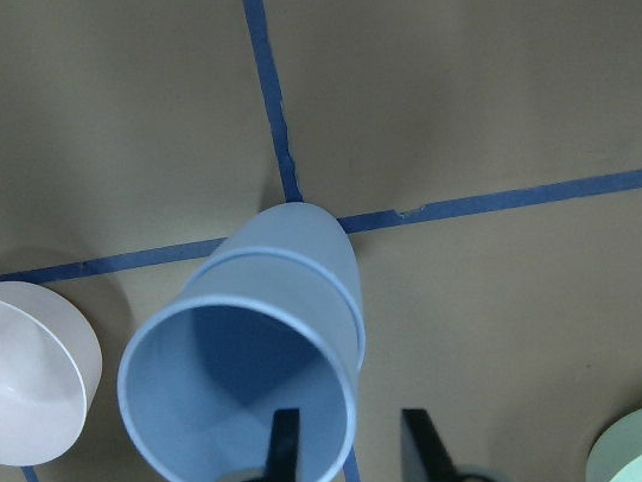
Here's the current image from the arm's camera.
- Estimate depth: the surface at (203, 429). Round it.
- ~20 cm
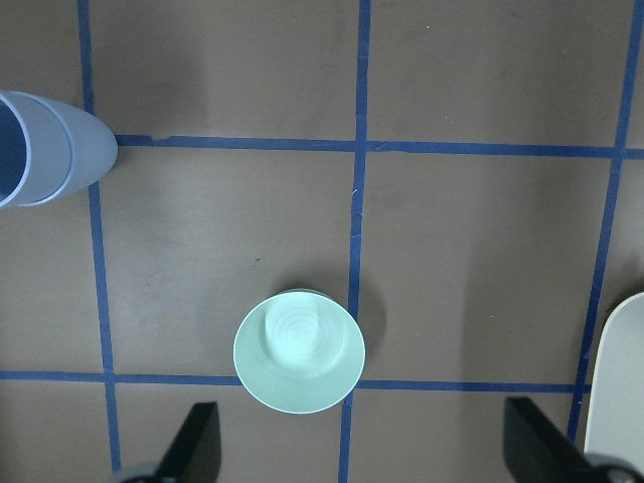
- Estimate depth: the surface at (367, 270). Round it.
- ~45 cm
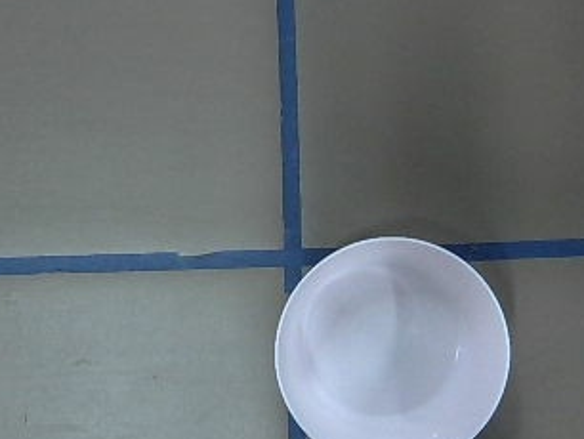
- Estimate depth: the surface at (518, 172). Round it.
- ~50 cm
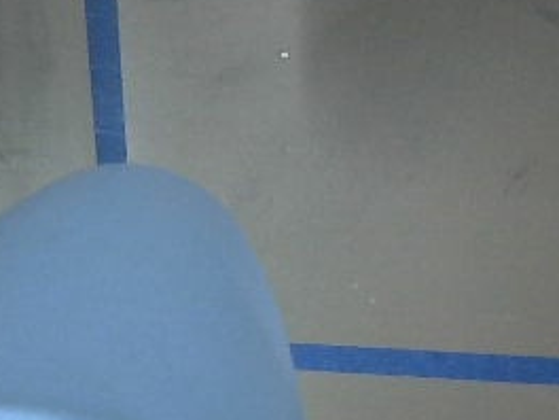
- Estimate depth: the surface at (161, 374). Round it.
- ~13 cm
